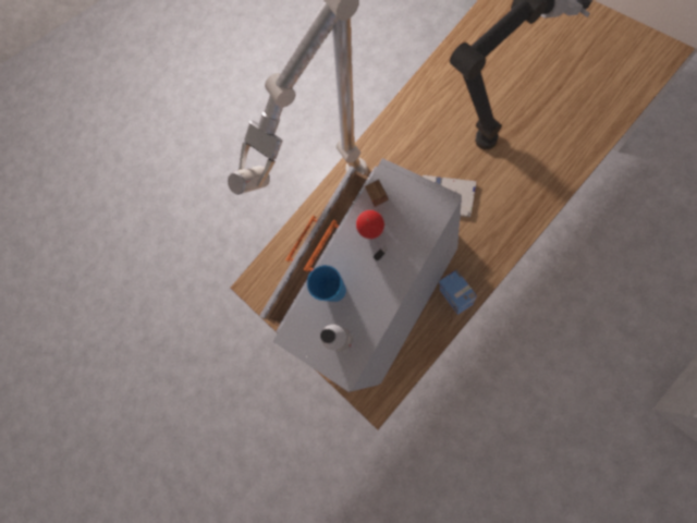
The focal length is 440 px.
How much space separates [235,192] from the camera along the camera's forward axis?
1.26 metres

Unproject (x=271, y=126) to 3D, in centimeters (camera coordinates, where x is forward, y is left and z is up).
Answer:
(119.4, 20.6, 36.1)

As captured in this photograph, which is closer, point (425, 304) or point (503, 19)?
point (503, 19)

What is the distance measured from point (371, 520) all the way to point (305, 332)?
1.42 meters

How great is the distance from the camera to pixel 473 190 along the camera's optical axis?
4.954ft

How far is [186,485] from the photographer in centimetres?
224.5

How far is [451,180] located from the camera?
5.034 feet

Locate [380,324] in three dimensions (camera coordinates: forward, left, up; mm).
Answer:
(1020, -74, -144)

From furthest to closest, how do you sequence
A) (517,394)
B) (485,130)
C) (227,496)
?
(227,496) → (517,394) → (485,130)

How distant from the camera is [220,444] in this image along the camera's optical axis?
2.26 meters

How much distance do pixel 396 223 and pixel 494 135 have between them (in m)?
0.64

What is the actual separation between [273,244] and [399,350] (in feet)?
1.95

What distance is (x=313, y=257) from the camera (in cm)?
114.3

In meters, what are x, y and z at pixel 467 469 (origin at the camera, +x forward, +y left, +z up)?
(1.994, -0.535, -0.931)

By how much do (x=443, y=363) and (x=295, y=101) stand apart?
1702 mm

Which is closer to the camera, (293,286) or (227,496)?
(293,286)

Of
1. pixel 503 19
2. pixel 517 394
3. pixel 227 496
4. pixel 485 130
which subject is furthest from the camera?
pixel 227 496

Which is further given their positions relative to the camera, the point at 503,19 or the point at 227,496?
the point at 227,496

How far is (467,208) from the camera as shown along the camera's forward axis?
149.9cm

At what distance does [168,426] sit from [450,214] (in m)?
2.01

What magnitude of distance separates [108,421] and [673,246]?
9.728 feet

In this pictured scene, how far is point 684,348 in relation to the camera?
192.5cm

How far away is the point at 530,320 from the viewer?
6.827ft
